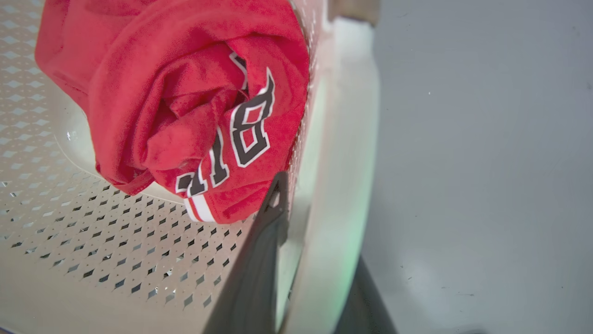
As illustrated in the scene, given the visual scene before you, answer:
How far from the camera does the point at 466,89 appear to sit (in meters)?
0.40

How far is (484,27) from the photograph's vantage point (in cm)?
36.5

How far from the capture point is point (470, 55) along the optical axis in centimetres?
38.1

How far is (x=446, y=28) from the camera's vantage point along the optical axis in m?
0.37

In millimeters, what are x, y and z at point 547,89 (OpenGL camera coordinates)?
(449, 132, -377)

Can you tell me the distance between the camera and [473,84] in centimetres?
39.4

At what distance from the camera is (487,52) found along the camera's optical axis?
37.6 cm

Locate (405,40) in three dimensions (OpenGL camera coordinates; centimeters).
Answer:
(19.3, 21.5, -38.8)

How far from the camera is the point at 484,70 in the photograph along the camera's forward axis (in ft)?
1.26

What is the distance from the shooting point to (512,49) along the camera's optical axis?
1.209 feet

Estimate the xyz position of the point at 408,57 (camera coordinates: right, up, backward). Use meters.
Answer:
(0.202, 0.189, -0.396)

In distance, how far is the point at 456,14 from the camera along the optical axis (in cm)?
36.5
